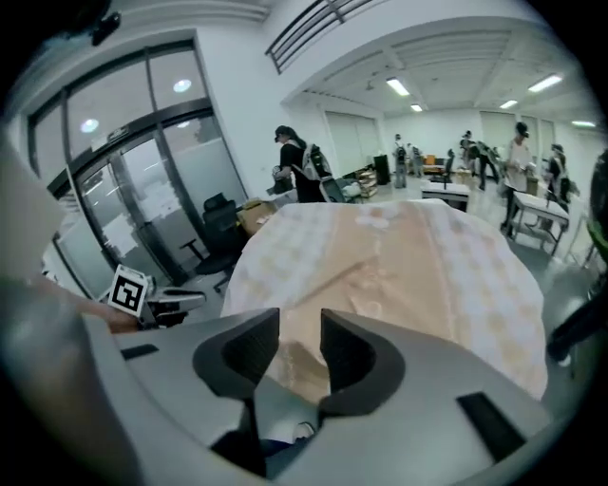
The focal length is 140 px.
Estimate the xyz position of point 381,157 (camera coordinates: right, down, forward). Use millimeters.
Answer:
(2960, -3006, 4595)

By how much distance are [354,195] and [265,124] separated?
7.813 feet

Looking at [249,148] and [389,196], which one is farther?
[389,196]

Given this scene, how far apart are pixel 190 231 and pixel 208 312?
4.571 ft

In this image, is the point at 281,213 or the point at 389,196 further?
the point at 389,196

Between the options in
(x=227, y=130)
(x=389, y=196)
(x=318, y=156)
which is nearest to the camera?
(x=318, y=156)

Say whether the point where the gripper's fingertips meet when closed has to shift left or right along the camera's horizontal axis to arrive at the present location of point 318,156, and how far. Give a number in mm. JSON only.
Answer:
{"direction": "right", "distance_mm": 191}

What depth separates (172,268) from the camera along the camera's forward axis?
1.889 metres

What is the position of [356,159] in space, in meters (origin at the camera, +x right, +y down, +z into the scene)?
(1.842, -2.626, 4.380)

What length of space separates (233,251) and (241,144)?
1767 mm

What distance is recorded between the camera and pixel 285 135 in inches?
58.93

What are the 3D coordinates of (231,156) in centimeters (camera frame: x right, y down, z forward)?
(-123.2, -140.7, 215.7)

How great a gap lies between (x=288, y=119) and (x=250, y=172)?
4.675 feet

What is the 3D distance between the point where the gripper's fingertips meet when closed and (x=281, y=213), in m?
0.540

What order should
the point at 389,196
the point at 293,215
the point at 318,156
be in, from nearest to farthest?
the point at 293,215, the point at 318,156, the point at 389,196

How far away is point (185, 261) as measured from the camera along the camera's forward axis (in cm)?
208.2

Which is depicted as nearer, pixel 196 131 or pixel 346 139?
pixel 196 131

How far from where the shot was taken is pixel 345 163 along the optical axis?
4.024 metres

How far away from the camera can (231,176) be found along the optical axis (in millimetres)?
2276

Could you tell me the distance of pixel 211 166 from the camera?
2.038m

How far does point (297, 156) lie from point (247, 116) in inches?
59.79

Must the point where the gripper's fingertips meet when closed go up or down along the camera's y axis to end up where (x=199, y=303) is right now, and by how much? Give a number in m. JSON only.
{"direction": "down", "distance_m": 0.087}

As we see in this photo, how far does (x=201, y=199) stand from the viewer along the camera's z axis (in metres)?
2.065

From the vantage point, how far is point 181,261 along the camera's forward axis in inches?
80.21

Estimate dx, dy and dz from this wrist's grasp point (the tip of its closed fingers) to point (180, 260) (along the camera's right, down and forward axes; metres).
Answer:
(-2.086, 0.349, 1.905)

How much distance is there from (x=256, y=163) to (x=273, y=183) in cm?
45.0

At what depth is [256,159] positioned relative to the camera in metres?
2.228
